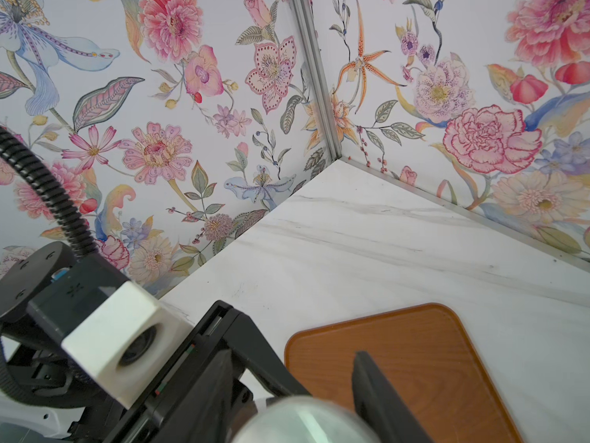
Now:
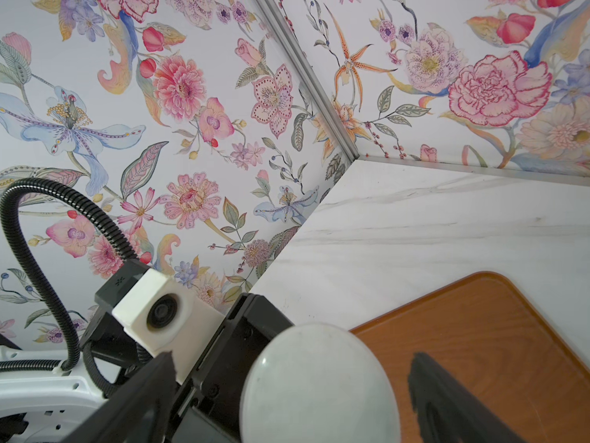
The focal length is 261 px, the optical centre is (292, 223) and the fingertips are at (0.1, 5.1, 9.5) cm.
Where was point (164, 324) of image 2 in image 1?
[134, 359]
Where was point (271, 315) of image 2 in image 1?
[254, 340]
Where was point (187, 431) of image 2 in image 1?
out of view
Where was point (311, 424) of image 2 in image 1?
out of view
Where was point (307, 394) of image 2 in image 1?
out of view
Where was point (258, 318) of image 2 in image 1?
[239, 343]
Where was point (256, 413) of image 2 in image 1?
out of view
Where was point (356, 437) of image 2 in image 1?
out of view
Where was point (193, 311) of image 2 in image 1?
[173, 339]
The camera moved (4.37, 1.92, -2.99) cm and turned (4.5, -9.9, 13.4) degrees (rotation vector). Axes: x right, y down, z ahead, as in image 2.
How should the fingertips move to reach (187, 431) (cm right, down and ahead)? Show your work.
Match in image 1: out of view, so can't triangulate
Estimated depth ≈ 15.1 cm
Right of the camera ≈ -6.1 cm
Down from the camera ≈ 11.2 cm
From the fingertips = (right, down, depth) − fingertips = (-6.1, 11.2, 15.1) − (0.1, 5.1, 9.5) = (-6.2, 6.1, 5.6) cm
Is that point where the fingertips would close? no
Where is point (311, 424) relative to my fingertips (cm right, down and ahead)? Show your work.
Match in image 1: out of view, so can't triangulate
Estimated depth ≈ 8.1 cm
Right of the camera ≈ 0.6 cm
Down from the camera ≈ 5.8 cm
From the fingertips = (right, down, depth) − fingertips = (0.6, 5.8, 8.1) − (0.1, 5.1, 9.5) = (0.5, 0.7, -1.4) cm
Is that point where the fingertips would close? yes
